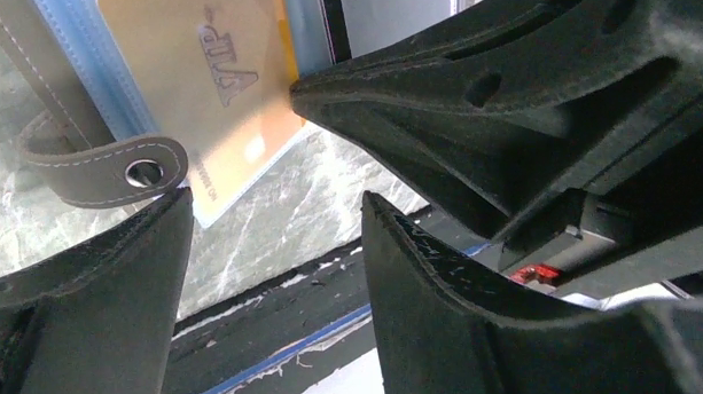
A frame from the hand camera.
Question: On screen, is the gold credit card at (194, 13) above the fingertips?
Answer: Yes.

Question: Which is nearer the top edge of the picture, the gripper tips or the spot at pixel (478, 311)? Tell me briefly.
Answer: The gripper tips are closer to the top edge than the spot at pixel (478, 311).

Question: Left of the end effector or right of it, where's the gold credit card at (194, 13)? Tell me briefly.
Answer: Hmm, left.

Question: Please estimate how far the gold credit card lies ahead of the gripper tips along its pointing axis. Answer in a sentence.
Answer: It's 2.8 cm.

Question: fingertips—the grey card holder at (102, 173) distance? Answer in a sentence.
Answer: It measures 5.0 cm.

